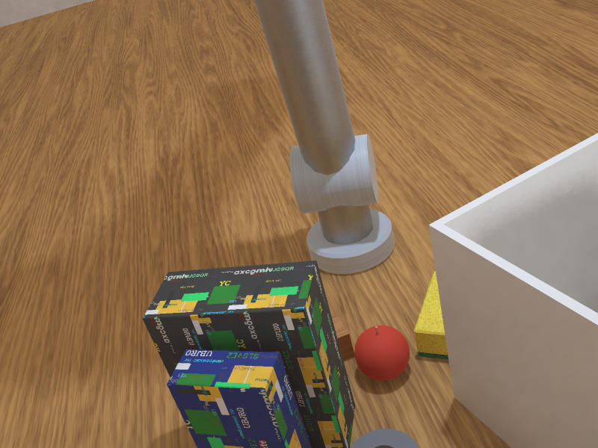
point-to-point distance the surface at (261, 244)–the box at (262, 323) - 453 mm
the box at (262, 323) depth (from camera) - 559 mm
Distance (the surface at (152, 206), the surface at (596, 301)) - 779 mm
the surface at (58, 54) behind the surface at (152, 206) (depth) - 1197 mm
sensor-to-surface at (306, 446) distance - 595 mm
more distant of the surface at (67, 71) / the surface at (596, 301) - the surface at (67, 71)
